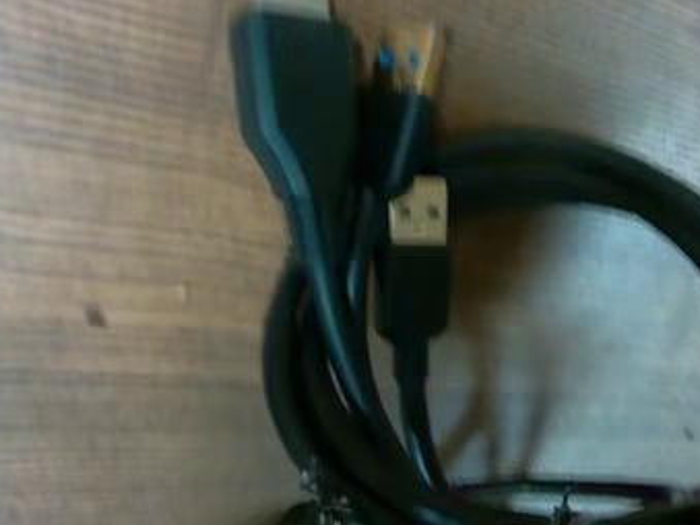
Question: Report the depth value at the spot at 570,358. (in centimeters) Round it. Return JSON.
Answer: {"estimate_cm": 18}

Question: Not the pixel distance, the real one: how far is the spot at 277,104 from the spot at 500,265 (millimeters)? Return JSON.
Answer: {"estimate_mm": 76}

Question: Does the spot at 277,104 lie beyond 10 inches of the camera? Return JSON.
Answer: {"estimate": false}

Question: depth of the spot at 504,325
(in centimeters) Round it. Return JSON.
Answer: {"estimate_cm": 17}

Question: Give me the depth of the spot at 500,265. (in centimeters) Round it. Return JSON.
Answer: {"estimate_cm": 16}

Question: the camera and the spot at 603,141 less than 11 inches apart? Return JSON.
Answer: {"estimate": true}

